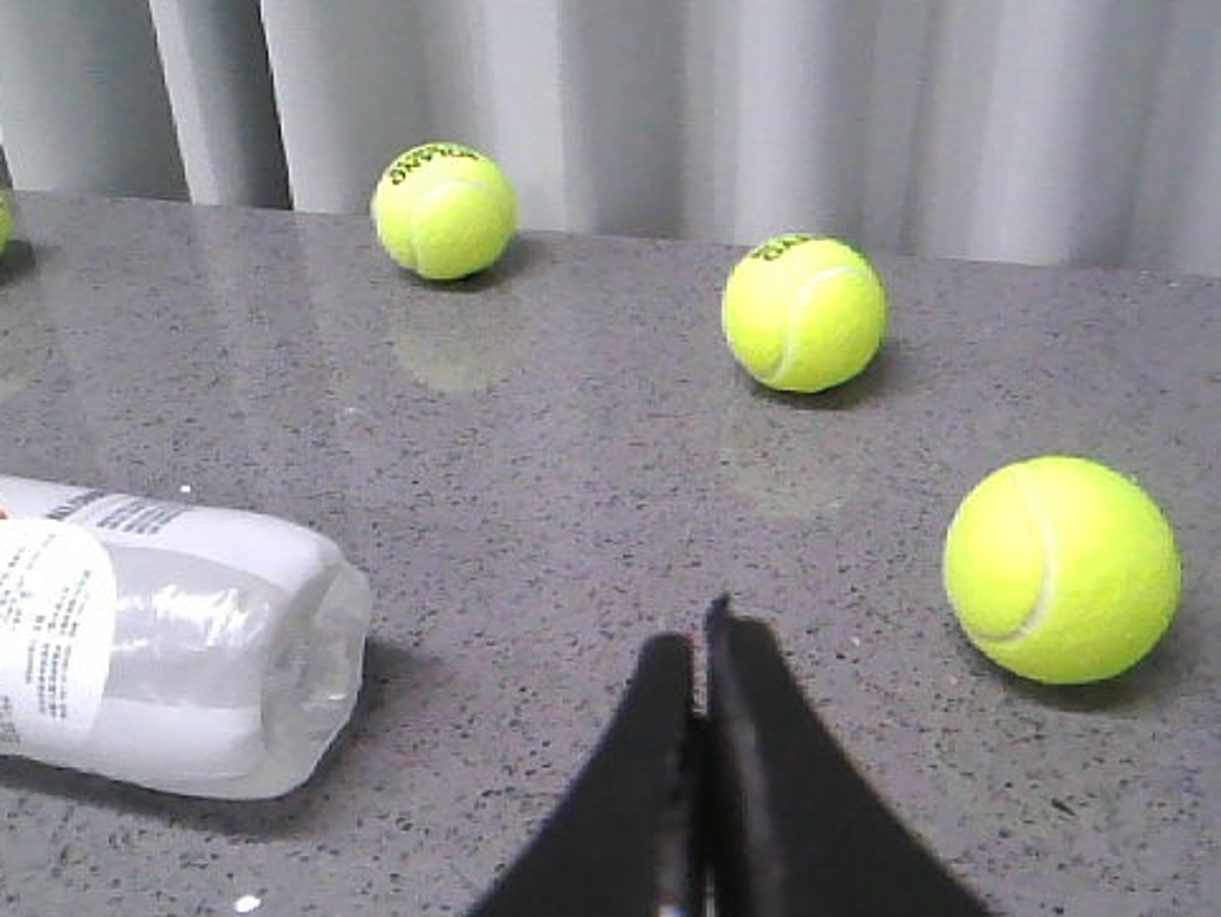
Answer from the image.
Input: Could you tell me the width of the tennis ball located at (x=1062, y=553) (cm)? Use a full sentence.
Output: The real-world width of the tennis ball located at (x=1062, y=553) is close to 6.5cm.
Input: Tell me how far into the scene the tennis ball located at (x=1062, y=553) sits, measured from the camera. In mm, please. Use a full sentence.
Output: The tennis ball located at (x=1062, y=553) has a depth from the camera of 344mm.
